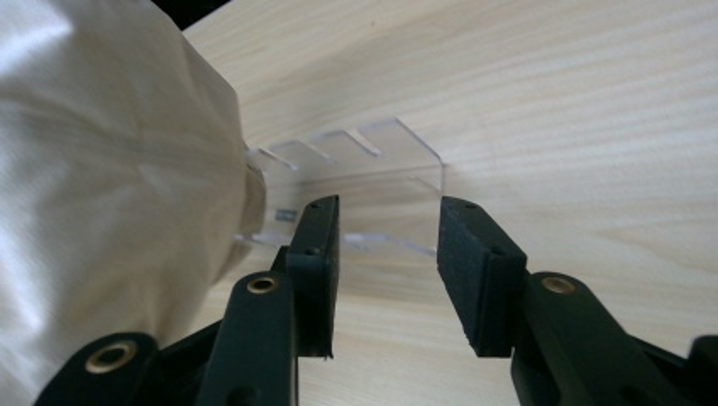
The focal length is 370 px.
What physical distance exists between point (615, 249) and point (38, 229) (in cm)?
25.2

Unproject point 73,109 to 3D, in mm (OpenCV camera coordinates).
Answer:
(-111, -37, 143)

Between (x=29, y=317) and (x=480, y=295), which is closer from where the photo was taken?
(x=480, y=295)

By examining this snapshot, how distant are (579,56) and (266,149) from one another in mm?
274

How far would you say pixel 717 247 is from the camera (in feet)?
0.537

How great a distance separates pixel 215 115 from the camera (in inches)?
8.45

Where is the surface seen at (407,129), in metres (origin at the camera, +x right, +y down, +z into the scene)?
(0.036, -0.053, 0.269)

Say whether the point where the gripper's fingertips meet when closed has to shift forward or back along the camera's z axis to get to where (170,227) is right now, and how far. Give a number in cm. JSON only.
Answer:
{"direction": "forward", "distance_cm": 6.7}

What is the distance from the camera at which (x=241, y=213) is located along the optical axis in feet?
0.791

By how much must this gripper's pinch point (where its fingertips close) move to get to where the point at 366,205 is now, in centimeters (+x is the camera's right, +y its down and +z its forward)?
(-0.3, -0.4, 16.8)

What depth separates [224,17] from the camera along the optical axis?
50.1cm

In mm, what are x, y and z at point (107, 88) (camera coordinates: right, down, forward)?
(-106, -48, 154)

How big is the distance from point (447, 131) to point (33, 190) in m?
0.224

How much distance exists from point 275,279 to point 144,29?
0.162 metres

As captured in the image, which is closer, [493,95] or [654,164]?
[654,164]

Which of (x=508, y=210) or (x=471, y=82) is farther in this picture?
(x=471, y=82)

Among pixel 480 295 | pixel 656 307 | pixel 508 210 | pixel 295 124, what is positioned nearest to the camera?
pixel 480 295

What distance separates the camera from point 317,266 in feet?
0.240

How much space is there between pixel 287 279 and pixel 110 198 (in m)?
0.124

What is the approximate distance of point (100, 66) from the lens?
151mm

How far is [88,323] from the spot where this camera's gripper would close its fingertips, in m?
0.126

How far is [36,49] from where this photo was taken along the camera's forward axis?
134 millimetres

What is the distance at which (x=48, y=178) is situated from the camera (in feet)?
0.443

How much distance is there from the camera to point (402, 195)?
265 millimetres

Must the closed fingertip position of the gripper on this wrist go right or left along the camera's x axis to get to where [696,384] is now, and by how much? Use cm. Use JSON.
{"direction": "right", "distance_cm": 4.3}

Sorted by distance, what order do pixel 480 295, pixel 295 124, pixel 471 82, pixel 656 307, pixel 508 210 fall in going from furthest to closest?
pixel 295 124 → pixel 471 82 → pixel 508 210 → pixel 656 307 → pixel 480 295

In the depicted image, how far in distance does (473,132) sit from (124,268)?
0.695 ft
